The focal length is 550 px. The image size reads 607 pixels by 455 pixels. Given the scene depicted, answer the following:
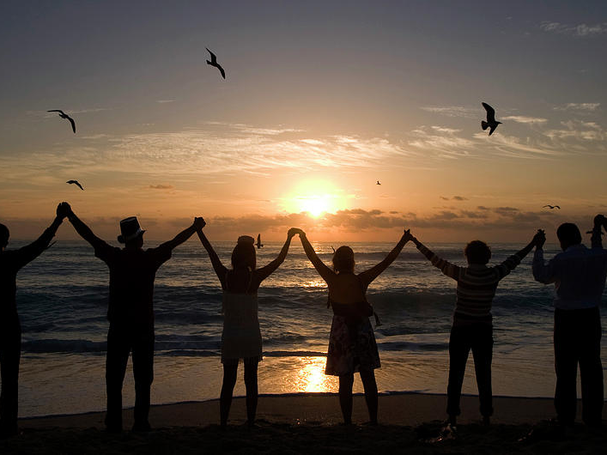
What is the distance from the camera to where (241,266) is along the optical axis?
5.41 metres

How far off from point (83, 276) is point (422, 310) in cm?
1910

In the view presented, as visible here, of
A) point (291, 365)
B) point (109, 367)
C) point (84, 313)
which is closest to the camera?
point (109, 367)

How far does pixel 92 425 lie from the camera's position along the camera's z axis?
6576mm

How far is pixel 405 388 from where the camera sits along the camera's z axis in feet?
28.4

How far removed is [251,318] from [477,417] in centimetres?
369

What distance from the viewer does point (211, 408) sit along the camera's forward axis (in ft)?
24.7

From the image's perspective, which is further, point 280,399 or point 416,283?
point 416,283

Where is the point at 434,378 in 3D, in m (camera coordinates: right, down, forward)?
(2.22, 2.55, 9.36)

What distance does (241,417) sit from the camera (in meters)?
7.03

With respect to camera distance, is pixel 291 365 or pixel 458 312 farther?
pixel 291 365

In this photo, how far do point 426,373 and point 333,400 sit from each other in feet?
8.34

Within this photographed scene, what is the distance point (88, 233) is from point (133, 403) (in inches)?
141

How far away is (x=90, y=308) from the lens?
2035 centimetres

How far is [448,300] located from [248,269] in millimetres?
19441

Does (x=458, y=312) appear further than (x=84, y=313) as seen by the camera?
No

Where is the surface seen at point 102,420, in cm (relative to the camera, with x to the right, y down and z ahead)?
(-253, 242, 683)

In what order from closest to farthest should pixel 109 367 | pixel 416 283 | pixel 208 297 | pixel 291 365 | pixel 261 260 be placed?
pixel 109 367, pixel 291 365, pixel 208 297, pixel 416 283, pixel 261 260

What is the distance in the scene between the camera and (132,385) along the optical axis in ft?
27.5

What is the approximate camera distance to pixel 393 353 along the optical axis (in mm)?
11810

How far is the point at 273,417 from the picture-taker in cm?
707

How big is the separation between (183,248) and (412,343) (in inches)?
2293

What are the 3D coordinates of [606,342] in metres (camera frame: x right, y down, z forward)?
(6.93, 2.65, 12.78)
